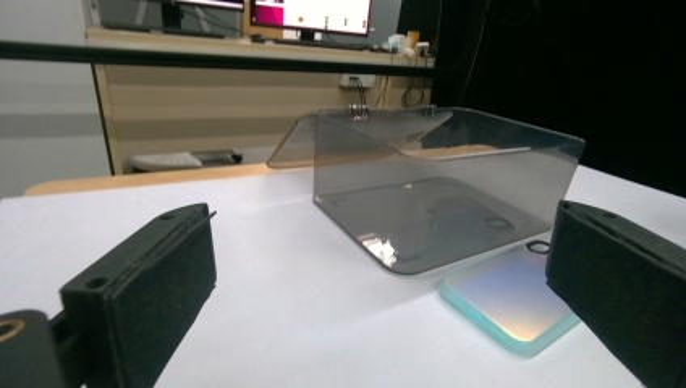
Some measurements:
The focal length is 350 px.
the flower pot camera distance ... not in the image
the phone distance from lens ... 10.3 inches
measured depth of pixel (144, 154) ... 52.6 inches
pixel (510, 21) camera distance ... 57.3 inches
